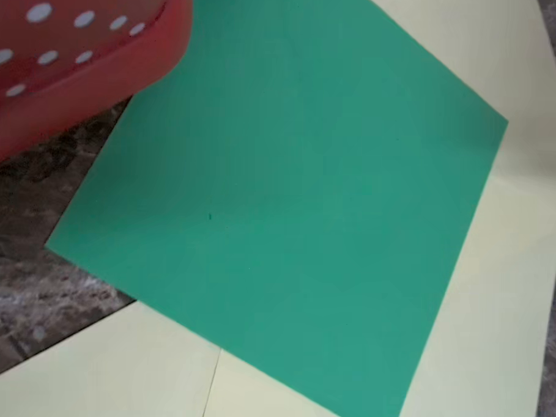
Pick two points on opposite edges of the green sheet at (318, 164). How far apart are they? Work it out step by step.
Actual size ≈ 18.8 cm
Endpoints: (216, 343), (397, 27)
Size in the image = √((397 - 216)² + (343 - 27)²) = 364 px
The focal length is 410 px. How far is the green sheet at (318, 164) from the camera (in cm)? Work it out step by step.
Distance = focal length × actual size / size in the image = 410 × 18.8 / 364 = 21.2 cm
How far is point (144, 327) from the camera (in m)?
0.179
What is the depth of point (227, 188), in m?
0.194
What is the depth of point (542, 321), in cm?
24.6
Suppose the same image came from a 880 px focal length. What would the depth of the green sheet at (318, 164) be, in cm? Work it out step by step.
Distance = focal length × actual size / size in the image = 880 × 18.8 / 364 = 45.5 cm
